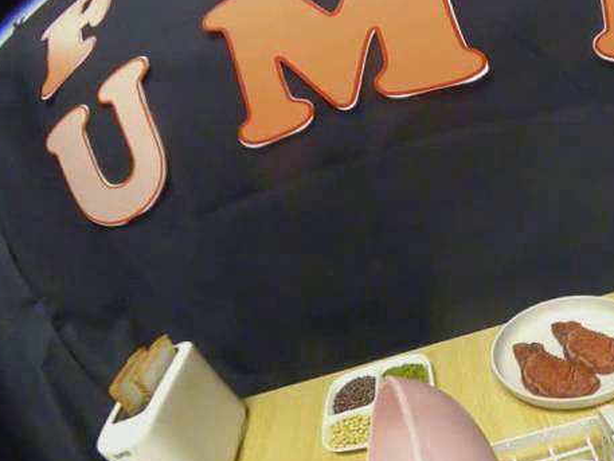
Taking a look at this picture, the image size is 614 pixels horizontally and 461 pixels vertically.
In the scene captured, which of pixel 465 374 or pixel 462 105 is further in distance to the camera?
pixel 462 105

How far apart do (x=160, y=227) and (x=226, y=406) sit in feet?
1.148

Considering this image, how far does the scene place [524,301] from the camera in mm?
607

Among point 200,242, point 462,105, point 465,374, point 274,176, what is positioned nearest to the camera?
point 465,374

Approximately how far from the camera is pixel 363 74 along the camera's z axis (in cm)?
56.9

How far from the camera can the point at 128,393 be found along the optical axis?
1.615 feet

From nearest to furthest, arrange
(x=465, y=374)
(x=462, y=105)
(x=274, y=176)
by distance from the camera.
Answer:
(x=465, y=374), (x=462, y=105), (x=274, y=176)

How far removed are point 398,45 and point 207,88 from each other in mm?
277

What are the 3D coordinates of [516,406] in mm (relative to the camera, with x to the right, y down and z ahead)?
(218, 216, 394)

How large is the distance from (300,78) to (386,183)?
21.8cm

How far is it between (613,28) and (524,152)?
9.99 inches

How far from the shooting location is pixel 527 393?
0.378 metres

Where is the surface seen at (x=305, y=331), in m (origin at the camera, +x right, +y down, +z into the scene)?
(-0.005, 0.191, 0.736)

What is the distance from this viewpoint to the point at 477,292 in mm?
625

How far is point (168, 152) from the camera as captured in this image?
681 mm

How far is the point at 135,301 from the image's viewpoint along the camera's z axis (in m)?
0.822

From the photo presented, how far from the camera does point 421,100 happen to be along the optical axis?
22.07 inches

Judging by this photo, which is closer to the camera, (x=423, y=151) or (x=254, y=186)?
(x=423, y=151)

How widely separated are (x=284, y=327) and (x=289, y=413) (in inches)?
7.58

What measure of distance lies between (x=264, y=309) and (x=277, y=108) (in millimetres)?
369

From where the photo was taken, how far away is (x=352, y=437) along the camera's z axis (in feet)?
1.493

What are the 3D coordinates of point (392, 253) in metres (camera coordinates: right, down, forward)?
(0.127, 0.039, 0.644)

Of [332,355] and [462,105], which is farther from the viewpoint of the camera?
[332,355]
